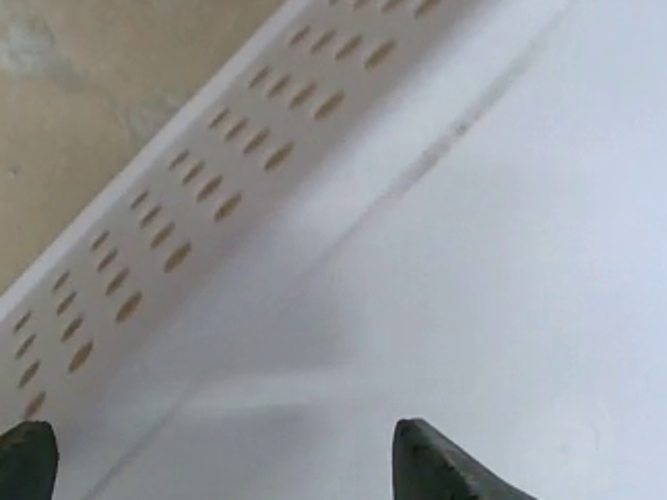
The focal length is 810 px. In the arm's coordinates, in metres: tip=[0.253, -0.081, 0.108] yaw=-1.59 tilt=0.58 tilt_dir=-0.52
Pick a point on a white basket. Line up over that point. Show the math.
White basket: at (552, 180)
Going straight down, the gripper lands at: (207, 411)
Offset right in the picture ~ 0.072 m
Offset up in the picture ~ 0.043 m
Picture right, in the arm's axes = (cos(yaw), sin(yaw)) = (cos(-1.59), sin(-1.59)) = (-0.019, -1.000)
Picture up, in the arm's axes = (-sin(yaw), cos(yaw)) = (1.000, -0.019)
Move = offset right * picture right + offset up * picture up = 0.072 * (-0.019, -1.000) + 0.043 * (1.000, -0.019) = (0.042, -0.073) m
Goal = tip + move = (0.253, -0.081) + (0.042, -0.073) = (0.295, -0.154) m
Distance to move = sqrt(0.042**2 + (-0.073)**2) = 0.084 m
Lined up before the move (within 0.02 m)? 0.084 >= 0.02, so no
